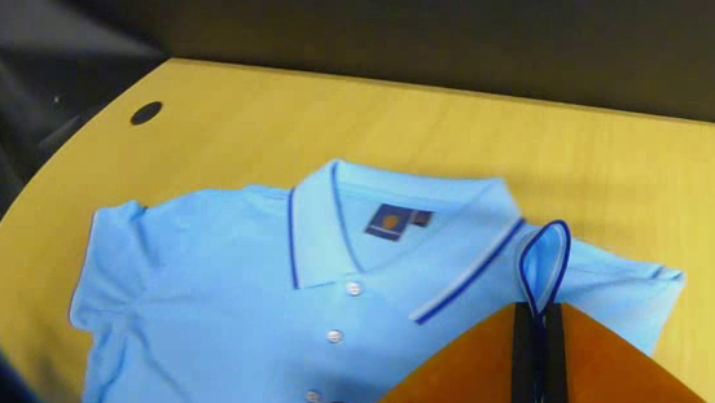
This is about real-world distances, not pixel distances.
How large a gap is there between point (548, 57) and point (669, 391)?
0.951ft

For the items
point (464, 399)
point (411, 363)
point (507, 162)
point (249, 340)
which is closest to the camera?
point (464, 399)

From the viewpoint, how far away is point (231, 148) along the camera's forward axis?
412 mm

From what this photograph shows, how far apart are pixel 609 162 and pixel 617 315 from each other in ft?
0.48

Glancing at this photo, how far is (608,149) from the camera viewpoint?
0.901 feet

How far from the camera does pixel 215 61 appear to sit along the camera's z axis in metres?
0.55

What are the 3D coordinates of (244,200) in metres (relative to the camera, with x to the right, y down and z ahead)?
(-0.097, 0.003, 0.345)

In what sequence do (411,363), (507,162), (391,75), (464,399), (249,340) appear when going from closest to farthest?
(464,399) → (411,363) → (249,340) → (507,162) → (391,75)

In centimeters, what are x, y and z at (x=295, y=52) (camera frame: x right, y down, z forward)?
(-7.6, -17.2, 42.4)

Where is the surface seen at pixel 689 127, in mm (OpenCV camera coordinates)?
(273, -62, 259)

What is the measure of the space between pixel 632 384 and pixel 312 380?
0.622 ft

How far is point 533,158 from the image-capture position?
295 mm

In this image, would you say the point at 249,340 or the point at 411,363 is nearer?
the point at 411,363

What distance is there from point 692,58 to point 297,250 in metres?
0.33

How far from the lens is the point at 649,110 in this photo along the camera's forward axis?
0.913ft

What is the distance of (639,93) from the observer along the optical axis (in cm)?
26.7

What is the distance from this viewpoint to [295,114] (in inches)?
16.63

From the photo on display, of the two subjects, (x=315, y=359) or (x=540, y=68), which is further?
(x=540, y=68)

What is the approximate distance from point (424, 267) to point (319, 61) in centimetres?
28.2

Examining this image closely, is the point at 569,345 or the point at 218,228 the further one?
the point at 218,228

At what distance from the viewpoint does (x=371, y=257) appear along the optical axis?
0.27 metres

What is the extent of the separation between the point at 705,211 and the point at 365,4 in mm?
321

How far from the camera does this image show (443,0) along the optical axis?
0.27m
